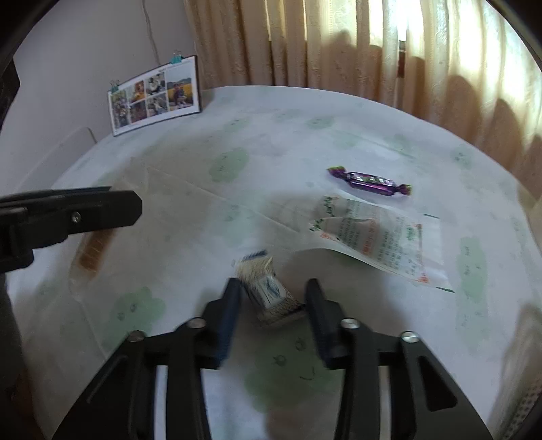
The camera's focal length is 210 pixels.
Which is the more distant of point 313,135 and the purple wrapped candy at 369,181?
Point 313,135 sits farther back.

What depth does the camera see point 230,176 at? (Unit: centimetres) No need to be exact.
Roughly 21 cm from the viewpoint.

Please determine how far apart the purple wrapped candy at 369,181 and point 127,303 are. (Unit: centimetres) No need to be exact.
The distance is about 23 cm.

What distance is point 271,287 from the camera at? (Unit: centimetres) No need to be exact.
I'd estimate 11 cm.

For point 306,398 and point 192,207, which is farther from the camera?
I think point 192,207.

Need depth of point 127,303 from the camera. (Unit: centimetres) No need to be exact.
Roughly 12 cm from the viewpoint.

